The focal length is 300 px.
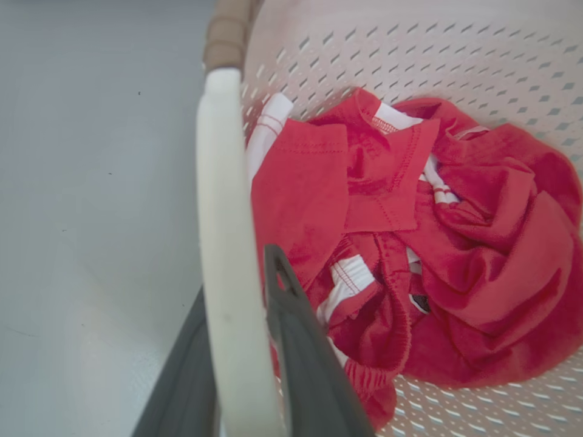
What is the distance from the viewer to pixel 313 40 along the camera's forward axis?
0.137 m

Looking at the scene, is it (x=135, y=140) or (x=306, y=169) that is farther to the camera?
(x=135, y=140)

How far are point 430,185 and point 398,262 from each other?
0.072 meters

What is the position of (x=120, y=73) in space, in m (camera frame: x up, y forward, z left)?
(0.107, 0.201, 0.125)

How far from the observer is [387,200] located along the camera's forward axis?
19.7 centimetres

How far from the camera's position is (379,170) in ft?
0.656

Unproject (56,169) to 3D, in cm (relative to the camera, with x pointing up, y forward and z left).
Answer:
(3.3, 18.4, 16.1)

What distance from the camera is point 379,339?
191mm

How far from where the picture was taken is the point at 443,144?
0.233 metres

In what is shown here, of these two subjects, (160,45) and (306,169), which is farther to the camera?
(160,45)

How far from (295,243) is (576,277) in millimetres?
200

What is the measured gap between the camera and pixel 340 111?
189mm

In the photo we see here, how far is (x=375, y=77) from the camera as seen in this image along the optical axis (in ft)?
0.634

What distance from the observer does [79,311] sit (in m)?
0.182

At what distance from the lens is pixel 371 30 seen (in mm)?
151

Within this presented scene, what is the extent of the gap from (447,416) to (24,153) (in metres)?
0.316

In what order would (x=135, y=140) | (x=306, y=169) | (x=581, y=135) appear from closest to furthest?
(x=306, y=169) < (x=135, y=140) < (x=581, y=135)

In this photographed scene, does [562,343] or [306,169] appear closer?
[306,169]

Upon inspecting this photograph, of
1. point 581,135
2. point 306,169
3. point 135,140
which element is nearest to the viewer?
point 306,169

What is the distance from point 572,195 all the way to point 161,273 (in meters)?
0.304

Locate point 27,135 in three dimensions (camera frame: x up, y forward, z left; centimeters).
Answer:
(5.7, 17.9, 18.2)

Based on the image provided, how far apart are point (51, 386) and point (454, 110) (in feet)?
1.126

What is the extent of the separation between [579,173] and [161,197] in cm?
30.7
